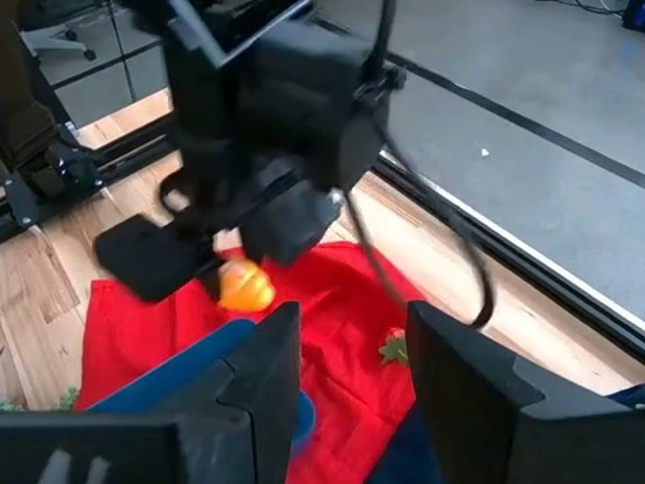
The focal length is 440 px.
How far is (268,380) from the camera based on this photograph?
0.222ft

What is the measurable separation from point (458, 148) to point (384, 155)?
1.466m

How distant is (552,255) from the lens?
5.121 feet

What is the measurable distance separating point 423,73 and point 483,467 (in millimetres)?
2561

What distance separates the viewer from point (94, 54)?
2769mm

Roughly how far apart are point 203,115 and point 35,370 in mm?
405

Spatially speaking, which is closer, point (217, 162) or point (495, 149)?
point (217, 162)

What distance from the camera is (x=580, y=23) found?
257.6 cm

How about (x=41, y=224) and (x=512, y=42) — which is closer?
(x=41, y=224)

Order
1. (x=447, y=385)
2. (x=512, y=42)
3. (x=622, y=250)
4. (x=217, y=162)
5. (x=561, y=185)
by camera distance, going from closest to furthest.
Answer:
(x=447, y=385), (x=217, y=162), (x=622, y=250), (x=561, y=185), (x=512, y=42)

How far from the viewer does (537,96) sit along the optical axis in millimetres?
2157

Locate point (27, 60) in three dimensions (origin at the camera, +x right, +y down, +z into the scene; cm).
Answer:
(-31.5, -19.4, 46.2)

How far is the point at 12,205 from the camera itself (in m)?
0.611

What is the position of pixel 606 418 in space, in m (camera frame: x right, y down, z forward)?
(0.027, 0.017, 0.042)

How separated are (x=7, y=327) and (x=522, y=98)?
2282mm

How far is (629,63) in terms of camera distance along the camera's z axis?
2.281 m

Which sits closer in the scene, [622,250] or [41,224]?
[41,224]

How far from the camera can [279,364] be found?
7.5cm

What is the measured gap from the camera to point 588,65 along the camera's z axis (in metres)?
2.297

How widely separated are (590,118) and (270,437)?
2385mm

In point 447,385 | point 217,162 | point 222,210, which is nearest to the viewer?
point 447,385

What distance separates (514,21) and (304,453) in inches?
117.34

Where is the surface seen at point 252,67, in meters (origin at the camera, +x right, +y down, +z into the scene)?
(-0.034, -0.086, 0.215)
